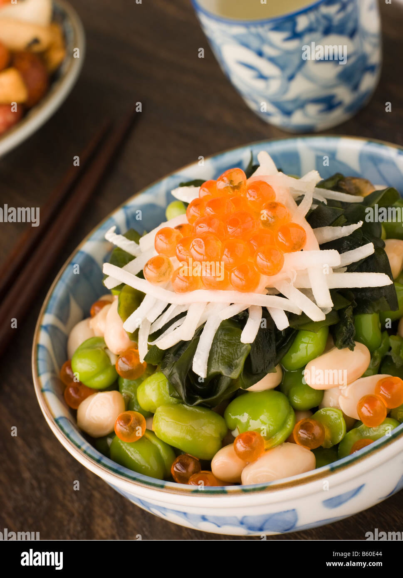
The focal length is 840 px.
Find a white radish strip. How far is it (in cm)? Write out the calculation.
Position in the image: (200, 292)
Opposite edges: (103, 270), (297, 308)
Apparent size = √((297 − 103)² + (308 − 270)²) = 198 px
Physical size ≈ 4.8 cm
Depth = focal length × physical size ÷ apparent size = 840 × 4.8 ÷ 198 = 20.4 cm
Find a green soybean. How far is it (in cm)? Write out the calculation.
Position in the image: (190, 429)
Opposite edges: (154, 416), (221, 439)
Apparent size = √((221 − 154)² + (439 − 416)²) = 71 px
Physical size ≈ 1.7 cm
Depth = focal length × physical size ÷ apparent size = 840 × 1.7 ÷ 71 = 20.1 cm
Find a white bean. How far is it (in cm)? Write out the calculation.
Position in the image: (279, 464)
Opposite edges: (241, 476), (313, 453)
Apparent size = √((313 − 241)² + (476 − 453)²) = 76 px
Physical size ≈ 1.8 cm
Depth = focal length × physical size ÷ apparent size = 840 × 1.8 ÷ 76 = 19.9 cm
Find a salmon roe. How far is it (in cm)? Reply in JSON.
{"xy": [372, 410], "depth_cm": 19.5}
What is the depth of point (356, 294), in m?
0.210
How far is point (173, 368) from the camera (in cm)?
20.7
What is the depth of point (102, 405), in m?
0.219
